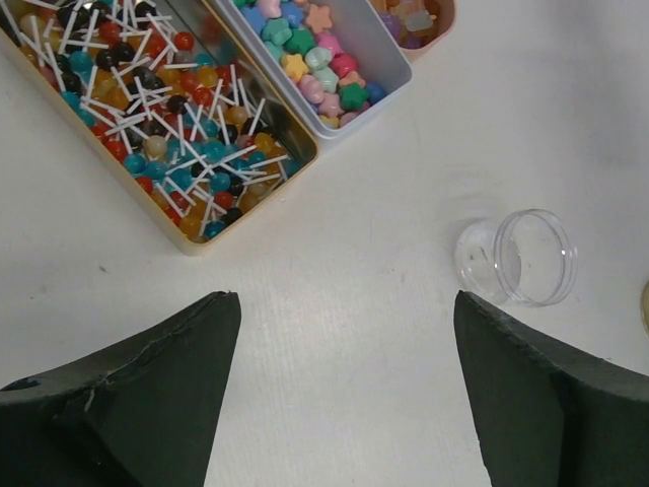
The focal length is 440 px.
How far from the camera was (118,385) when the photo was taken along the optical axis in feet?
0.248

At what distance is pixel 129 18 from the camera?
12.28 inches

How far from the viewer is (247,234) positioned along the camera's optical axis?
337 mm

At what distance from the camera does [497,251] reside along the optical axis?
1.369 feet

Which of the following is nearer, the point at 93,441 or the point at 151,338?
the point at 93,441

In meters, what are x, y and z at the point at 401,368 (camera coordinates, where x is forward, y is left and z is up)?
(0.365, -0.064, -0.105)

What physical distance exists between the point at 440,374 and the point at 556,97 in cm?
33.7

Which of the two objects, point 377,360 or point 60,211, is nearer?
point 60,211

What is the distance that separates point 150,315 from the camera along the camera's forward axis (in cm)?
30.6

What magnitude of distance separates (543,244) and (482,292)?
97mm

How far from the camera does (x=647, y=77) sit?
1.793 ft

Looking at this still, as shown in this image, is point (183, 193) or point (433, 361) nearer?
point (183, 193)

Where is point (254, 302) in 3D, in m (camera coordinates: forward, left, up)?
(0.331, 0.052, -0.044)

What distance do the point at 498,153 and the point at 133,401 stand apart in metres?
0.431

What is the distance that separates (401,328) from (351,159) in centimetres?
14.9

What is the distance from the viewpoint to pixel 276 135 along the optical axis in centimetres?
33.5

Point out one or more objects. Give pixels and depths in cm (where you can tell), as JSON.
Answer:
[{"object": "tiny mixed-colour candies", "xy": [156, 112], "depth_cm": 30.9}, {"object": "gold rectangular tin", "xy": [192, 248], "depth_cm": 29.3}, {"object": "clear round jar", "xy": [516, 257]}]

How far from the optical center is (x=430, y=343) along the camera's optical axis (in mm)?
377
